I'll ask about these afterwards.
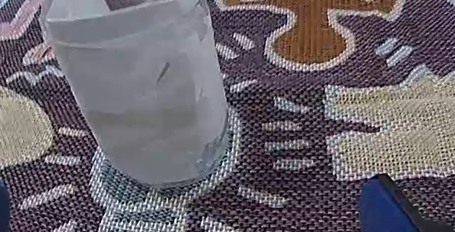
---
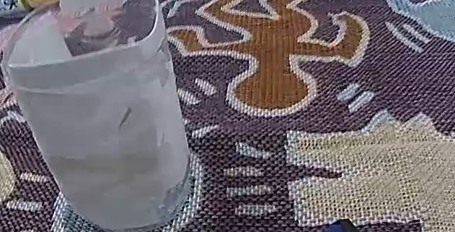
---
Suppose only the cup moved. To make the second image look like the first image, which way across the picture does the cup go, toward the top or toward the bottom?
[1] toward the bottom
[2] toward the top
2

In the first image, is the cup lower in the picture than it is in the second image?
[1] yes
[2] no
2

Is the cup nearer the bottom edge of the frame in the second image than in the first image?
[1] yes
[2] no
1

